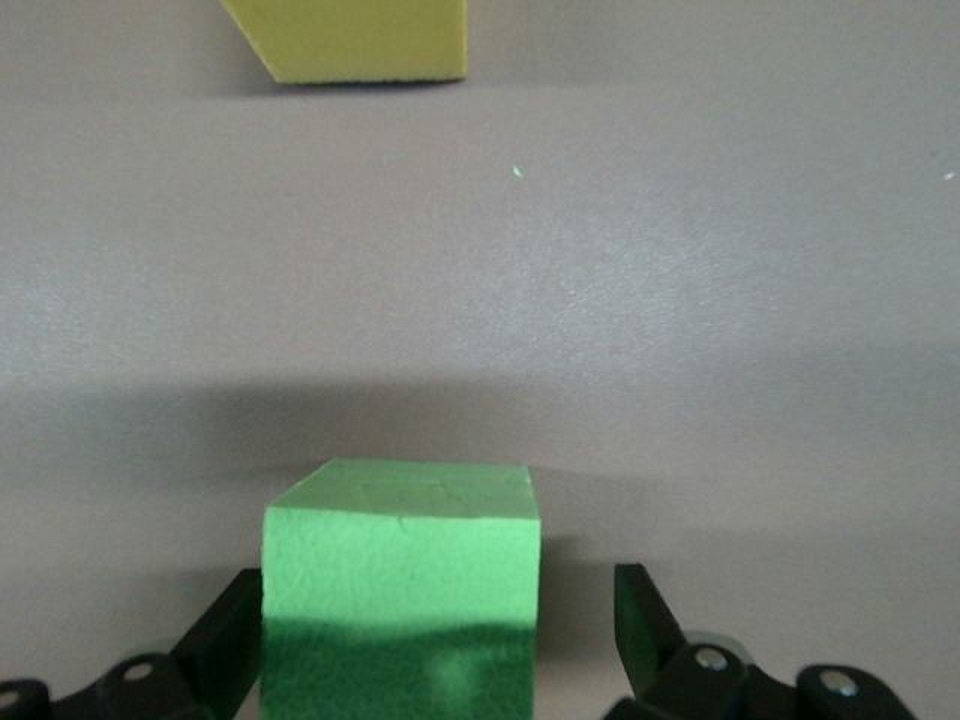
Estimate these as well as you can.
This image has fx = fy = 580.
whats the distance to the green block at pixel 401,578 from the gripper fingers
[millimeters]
41 mm
